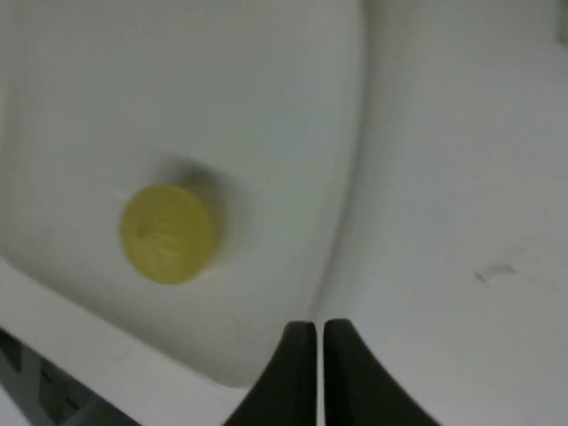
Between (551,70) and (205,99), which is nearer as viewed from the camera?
(551,70)

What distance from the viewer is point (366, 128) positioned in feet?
0.906

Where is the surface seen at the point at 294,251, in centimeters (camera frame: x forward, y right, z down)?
(29.2, 0.6, 2.1)

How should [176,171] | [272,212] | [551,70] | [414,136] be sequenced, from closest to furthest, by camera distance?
[551,70]
[414,136]
[272,212]
[176,171]

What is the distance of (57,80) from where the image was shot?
0.359 metres

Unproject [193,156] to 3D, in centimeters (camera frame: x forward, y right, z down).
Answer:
(31.7, -5.3, -3.3)

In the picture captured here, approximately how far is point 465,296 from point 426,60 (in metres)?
0.116

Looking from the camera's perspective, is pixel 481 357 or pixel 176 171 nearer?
pixel 481 357

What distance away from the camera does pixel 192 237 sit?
0.983 feet

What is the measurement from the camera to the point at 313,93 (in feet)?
0.937

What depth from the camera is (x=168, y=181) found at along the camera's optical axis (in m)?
0.325

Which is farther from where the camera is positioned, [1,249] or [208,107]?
[1,249]

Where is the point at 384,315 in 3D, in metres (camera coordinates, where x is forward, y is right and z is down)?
(0.275, 0.052, 0.053)

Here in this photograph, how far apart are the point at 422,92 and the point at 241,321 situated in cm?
15.8

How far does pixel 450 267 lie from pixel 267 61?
0.144 meters

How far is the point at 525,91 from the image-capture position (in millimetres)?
245

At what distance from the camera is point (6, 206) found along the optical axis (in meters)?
0.388

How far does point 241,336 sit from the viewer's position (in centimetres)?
30.6

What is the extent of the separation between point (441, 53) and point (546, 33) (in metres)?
0.046

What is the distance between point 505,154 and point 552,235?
4.2 cm

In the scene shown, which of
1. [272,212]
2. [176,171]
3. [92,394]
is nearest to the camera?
[272,212]

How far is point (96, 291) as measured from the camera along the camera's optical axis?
355mm

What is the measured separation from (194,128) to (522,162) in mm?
178
